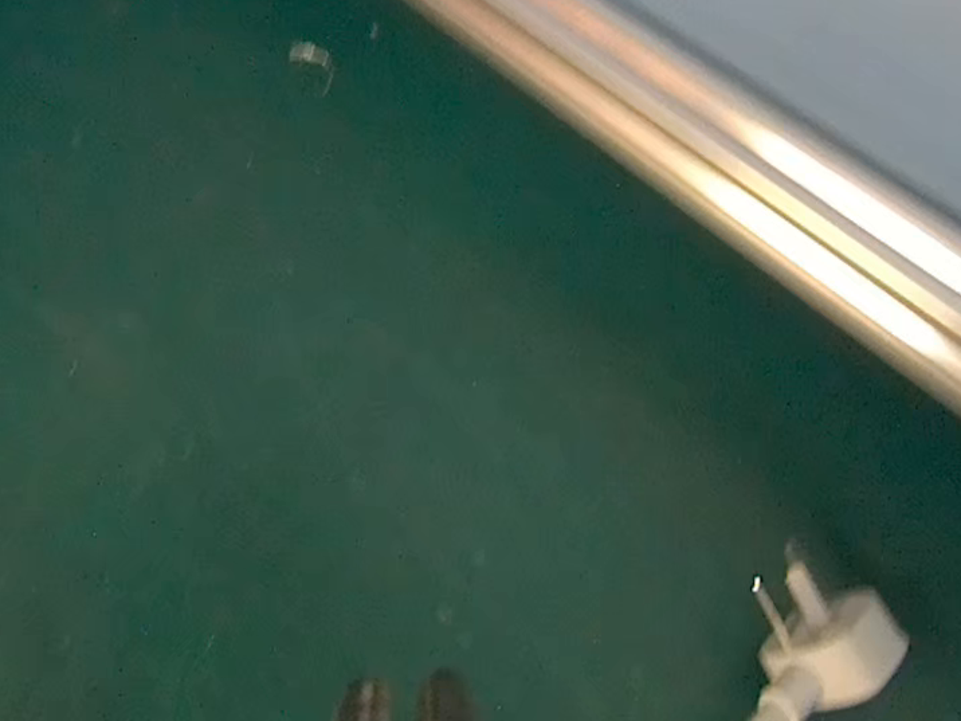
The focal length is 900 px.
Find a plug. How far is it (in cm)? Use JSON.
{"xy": [830, 653], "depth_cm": 26.8}
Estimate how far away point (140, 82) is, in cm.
44.8
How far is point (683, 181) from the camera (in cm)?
31.4
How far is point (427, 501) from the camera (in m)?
0.32
